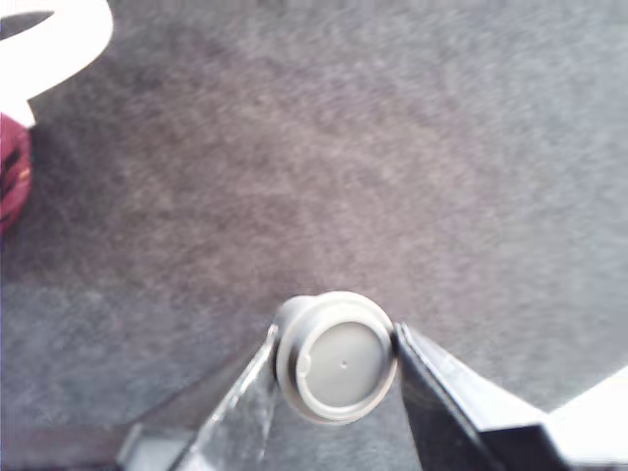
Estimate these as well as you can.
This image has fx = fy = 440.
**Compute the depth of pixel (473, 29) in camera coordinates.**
About 17.1 centimeters

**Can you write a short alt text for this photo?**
A gripper holds a small, round, pale grey object above a dark, felt-like surface.

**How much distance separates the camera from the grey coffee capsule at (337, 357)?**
About 12.0 centimeters

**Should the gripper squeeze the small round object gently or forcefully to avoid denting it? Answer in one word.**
Gently

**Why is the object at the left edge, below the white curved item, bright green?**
It isn't green; the object at the left edge is dark red.

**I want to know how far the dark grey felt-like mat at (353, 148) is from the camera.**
About 16.4 centimeters

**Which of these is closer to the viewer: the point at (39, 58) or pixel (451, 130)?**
The point at (39, 58)

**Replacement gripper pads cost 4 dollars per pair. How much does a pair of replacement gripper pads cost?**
A pair of replacement gripper pads costs 4 dollars.

